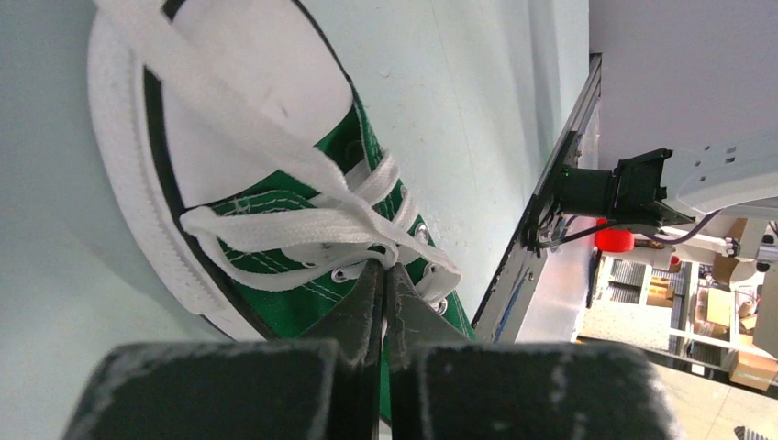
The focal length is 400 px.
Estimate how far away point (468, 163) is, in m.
0.313
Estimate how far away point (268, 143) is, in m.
0.112
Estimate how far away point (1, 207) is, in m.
0.097
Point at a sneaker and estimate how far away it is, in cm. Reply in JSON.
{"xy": [263, 196], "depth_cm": 12.6}
